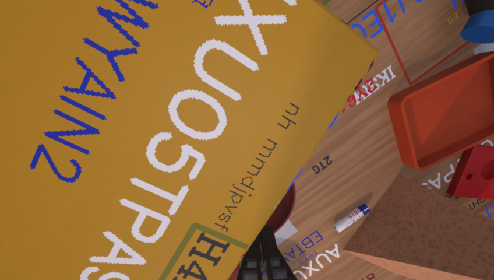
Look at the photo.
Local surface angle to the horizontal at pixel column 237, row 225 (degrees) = 0
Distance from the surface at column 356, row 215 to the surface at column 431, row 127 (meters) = 0.127
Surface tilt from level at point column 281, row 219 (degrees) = 82
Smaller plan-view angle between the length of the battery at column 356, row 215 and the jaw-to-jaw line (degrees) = 34
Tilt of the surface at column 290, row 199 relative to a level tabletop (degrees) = 80
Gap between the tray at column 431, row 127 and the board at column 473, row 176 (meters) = 0.007
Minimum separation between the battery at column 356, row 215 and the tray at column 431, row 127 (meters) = 0.063
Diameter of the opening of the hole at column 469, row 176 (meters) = 0.009
